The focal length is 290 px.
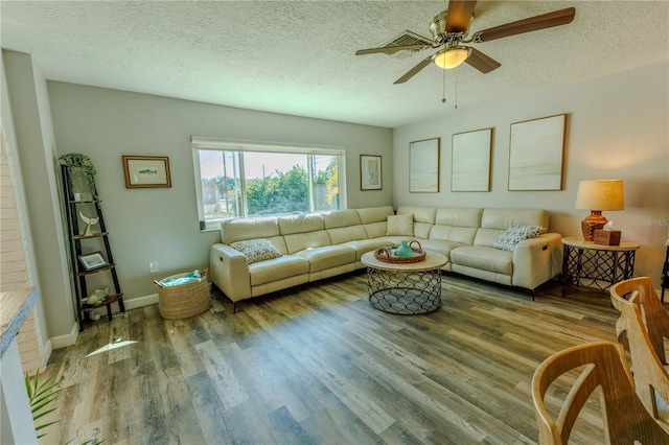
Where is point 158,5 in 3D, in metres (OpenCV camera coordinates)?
(-1.03, -1.27, 1.68)

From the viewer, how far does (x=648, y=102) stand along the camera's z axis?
2850mm

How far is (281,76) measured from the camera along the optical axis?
275 cm

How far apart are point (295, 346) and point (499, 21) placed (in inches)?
110

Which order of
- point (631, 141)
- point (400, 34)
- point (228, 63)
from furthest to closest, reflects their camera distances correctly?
point (631, 141)
point (228, 63)
point (400, 34)

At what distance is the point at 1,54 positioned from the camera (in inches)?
81.4

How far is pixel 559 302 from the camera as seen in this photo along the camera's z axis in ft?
9.75

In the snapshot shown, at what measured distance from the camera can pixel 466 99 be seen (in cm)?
376

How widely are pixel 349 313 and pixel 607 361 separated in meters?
2.24

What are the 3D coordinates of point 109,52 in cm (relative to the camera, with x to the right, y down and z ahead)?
(-173, -130, 220)

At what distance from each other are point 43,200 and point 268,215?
2356 millimetres

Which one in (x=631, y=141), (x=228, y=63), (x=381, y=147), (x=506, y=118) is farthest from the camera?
(x=381, y=147)

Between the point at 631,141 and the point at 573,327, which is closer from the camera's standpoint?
the point at 573,327

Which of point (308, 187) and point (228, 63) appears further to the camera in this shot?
point (308, 187)

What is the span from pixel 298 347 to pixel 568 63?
11.5 ft

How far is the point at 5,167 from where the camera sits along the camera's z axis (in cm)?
198

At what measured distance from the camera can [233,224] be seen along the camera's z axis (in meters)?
3.61

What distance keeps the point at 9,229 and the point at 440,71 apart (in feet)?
12.1

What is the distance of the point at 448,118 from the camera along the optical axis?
14.9ft

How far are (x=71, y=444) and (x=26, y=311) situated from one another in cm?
124

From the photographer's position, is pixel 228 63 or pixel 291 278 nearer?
pixel 228 63

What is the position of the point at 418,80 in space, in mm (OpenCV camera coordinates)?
(867, -1460, 2955)

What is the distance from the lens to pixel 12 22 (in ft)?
5.86
